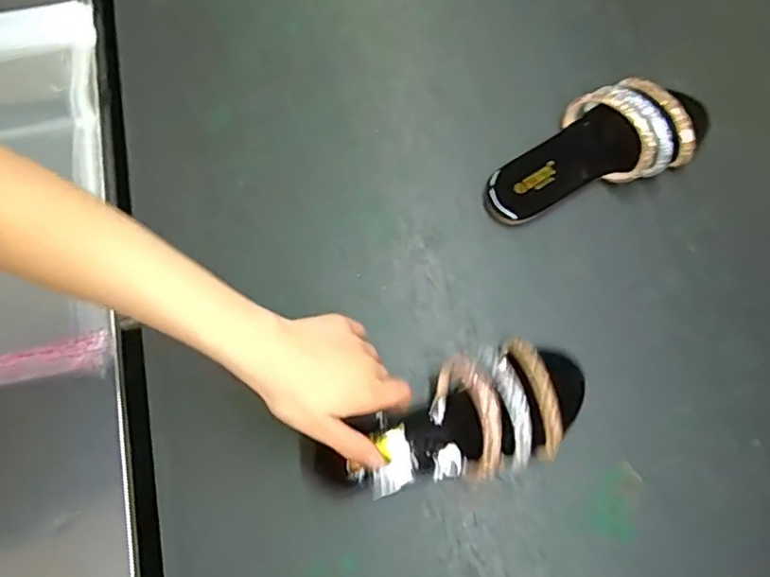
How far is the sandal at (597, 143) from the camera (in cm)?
56.8
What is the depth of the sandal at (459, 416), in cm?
49.3
